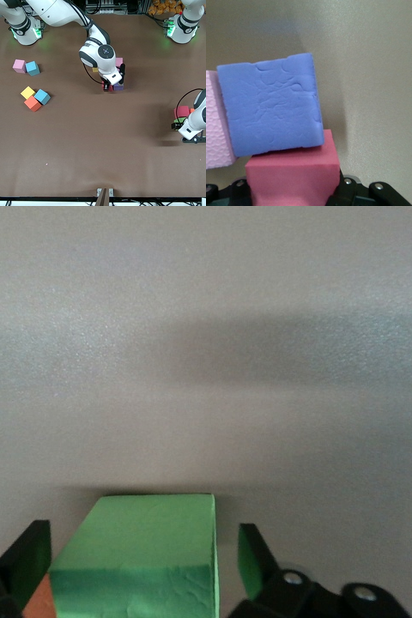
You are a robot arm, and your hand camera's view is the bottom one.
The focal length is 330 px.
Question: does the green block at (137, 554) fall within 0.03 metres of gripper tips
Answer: Nope

